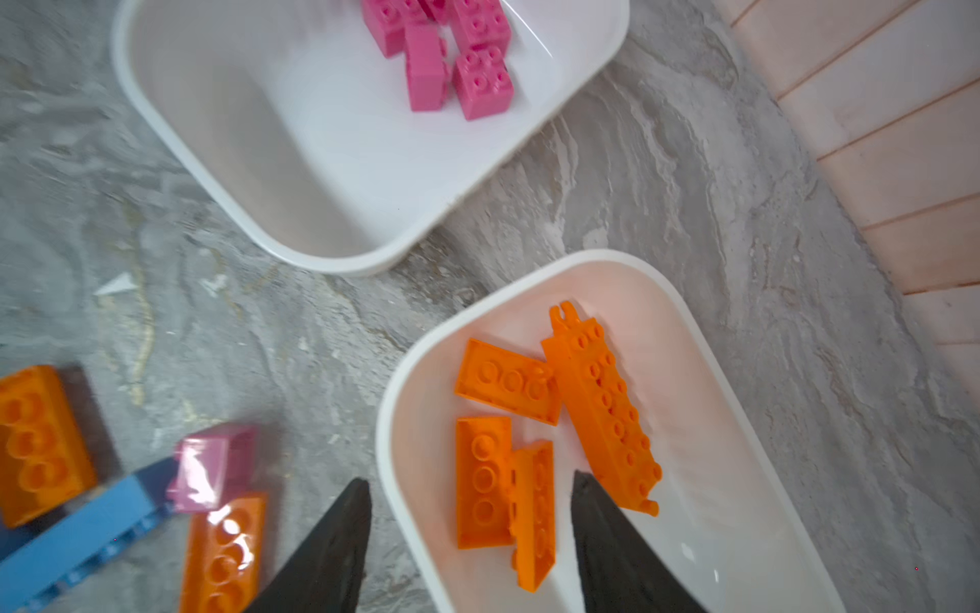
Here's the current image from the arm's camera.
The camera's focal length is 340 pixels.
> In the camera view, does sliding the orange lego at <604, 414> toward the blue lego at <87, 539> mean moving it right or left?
left
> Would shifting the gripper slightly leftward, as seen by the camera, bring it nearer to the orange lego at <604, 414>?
no
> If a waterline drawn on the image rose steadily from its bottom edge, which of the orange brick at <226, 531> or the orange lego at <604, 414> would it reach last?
the orange lego
